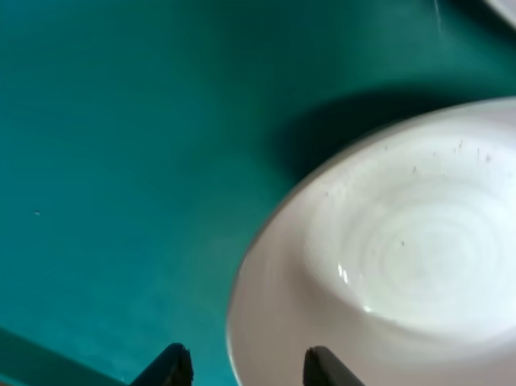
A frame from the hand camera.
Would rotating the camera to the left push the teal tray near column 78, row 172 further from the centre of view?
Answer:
no
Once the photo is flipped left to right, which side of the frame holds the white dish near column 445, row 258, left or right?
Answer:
left
